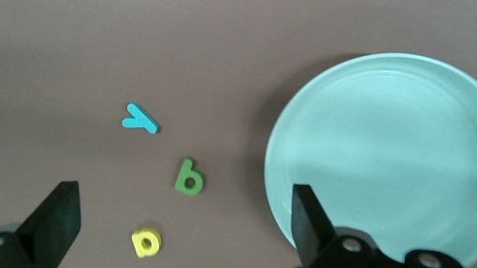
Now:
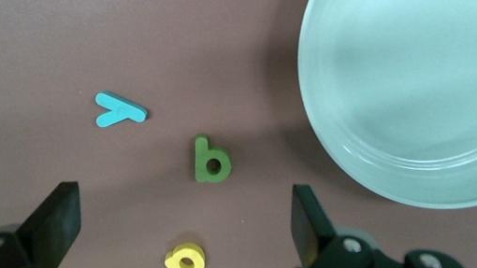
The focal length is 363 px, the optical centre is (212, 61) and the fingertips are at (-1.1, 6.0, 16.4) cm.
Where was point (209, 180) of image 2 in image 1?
[184, 191]
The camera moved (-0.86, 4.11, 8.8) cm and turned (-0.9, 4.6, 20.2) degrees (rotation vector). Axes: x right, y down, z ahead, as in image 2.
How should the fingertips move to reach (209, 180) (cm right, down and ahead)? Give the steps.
In image 1: (184, 191)
Lens distortion: small, but the shift is too small to rely on once the turn is undone
Depth: about 24.7 cm
Right of the camera = (x - centre x) * depth / focal length = (209 - 212) * 24.7 / 363 = -0.2 cm
Down from the camera = (y - centre y) * depth / focal length = (180 - 61) * 24.7 / 363 = 8.1 cm
From the fingertips = (right, down, depth) - fingertips = (-0.2, 8.1, 24.7) - (-1.1, 6.0, 16.4) = (0.9, 2.1, 8.3) cm
Is that point where the fingertips would close? no
